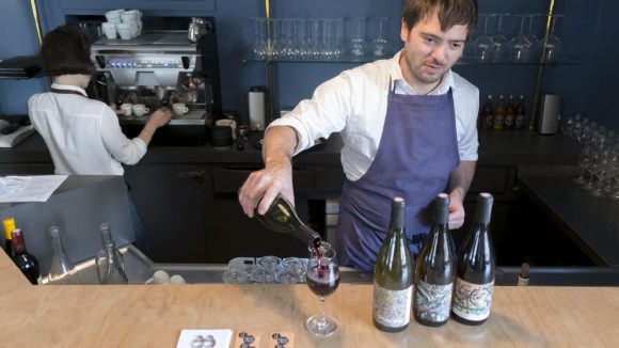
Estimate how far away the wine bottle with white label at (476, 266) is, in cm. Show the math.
Opposite edges: (486, 192), (469, 324)
True size: about 27.0 cm
Size in the image = sqrt((486 - 469)^2 + (324 - 192)^2) = 133 px
Focal length: about 520 px
Distance = focal length * true size / size in the image = 520 * 27.0 / 133 = 105.6 cm
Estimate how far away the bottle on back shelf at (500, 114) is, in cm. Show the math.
Opposite edges: (501, 94), (497, 130)
True size: about 22.3 cm
Size in the image = sqrt((501 - 497)^2 + (130 - 94)^2) = 36 px
Distance = focal length * true size / size in the image = 520 * 22.3 / 36 = 322.1 cm
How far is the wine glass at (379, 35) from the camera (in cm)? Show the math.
Opposite edges: (378, 18), (380, 57)
True size: about 23.8 cm
Size in the image = sqrt((380 - 378)^2 + (57 - 18)^2) = 39 px
Distance = focal length * true size / size in the image = 520 * 23.8 / 39 = 317.3 cm
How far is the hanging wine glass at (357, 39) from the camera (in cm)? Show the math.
Opposite edges: (357, 17), (357, 57)
True size: about 24.0 cm
Size in the image = 57 - 17 = 40 px
Distance = focal length * true size / size in the image = 520 * 24.0 / 40 = 312.0 cm
